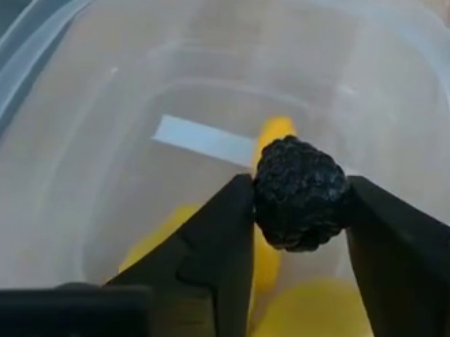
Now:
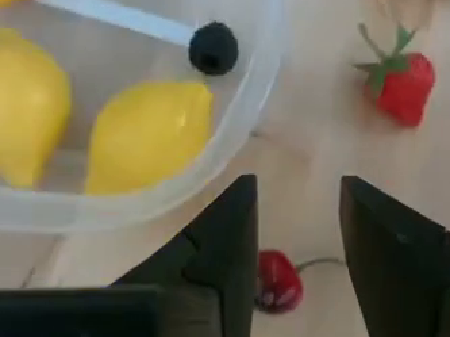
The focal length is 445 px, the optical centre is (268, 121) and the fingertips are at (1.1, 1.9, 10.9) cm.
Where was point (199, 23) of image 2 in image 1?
[347, 172]
